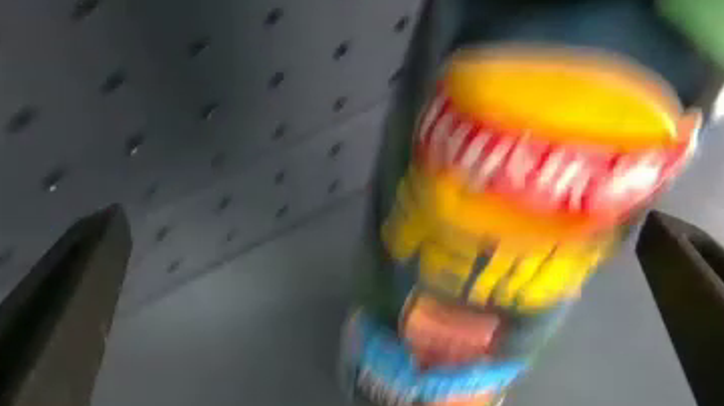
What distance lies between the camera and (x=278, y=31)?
0.223 m

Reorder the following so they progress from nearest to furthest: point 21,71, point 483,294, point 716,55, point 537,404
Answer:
point 716,55 → point 483,294 → point 21,71 → point 537,404

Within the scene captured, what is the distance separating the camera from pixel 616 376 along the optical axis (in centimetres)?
25.1

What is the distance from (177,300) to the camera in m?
0.267

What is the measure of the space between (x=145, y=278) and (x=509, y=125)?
7.62 inches

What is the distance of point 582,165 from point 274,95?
15.4 centimetres

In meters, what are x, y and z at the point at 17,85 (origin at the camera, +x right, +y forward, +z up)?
(-0.097, 0.184, 0.033)

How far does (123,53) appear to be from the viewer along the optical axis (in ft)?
0.639

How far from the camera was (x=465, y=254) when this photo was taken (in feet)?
0.426

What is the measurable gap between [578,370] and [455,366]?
11.4 centimetres

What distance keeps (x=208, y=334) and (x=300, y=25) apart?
0.405ft

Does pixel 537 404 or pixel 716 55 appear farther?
pixel 537 404

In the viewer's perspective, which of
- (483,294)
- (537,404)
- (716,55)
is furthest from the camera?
(537,404)

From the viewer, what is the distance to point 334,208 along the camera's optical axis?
0.975 ft

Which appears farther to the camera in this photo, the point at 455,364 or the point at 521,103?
the point at 455,364

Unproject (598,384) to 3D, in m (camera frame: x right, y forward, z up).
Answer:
(0.091, 0.249, -0.070)

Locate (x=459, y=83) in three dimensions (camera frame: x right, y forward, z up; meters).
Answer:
(0.016, 0.112, 0.019)

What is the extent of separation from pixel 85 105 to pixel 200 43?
0.132ft

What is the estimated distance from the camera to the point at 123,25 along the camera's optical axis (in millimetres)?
188

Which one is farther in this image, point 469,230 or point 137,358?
point 137,358

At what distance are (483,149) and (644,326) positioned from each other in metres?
0.189

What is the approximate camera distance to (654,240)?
12.2cm

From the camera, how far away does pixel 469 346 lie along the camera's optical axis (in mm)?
152
